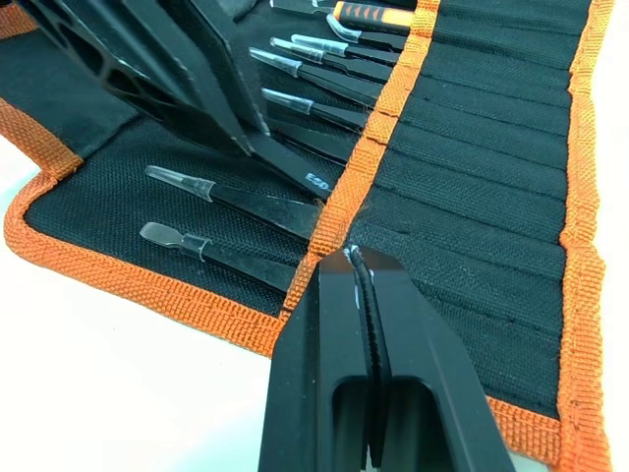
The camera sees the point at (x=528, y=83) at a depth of 15.3 centimeters.
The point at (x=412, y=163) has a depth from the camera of 12.6 centimeters.
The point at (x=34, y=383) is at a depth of 9.8 centimeters.
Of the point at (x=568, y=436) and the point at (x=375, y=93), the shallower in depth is the point at (x=568, y=436).
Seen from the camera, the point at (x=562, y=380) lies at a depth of 8.7 centimeters.
